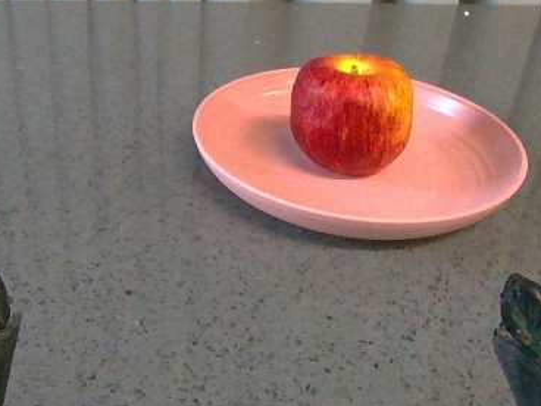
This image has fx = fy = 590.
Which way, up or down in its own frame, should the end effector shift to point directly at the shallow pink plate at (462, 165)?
down
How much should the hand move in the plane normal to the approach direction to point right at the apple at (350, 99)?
right: 3.0 in / down: 2.4 in
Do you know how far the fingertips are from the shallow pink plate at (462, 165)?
11.7 in
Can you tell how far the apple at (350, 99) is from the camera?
12.4 in
